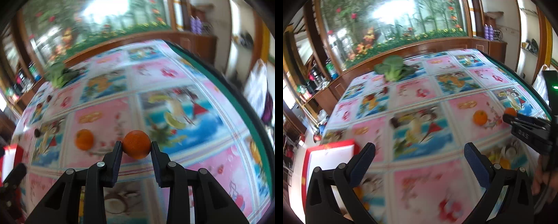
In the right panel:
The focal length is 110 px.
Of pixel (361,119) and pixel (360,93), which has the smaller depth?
Pixel (361,119) is closer to the camera.

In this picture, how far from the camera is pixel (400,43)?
I'd say 1026 mm.

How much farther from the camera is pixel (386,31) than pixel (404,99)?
Approximately 597 mm.

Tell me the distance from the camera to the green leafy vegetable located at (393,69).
The depth is 364 mm.

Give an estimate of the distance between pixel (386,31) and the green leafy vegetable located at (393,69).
I'd say 989 mm.

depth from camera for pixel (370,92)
About 393 mm.

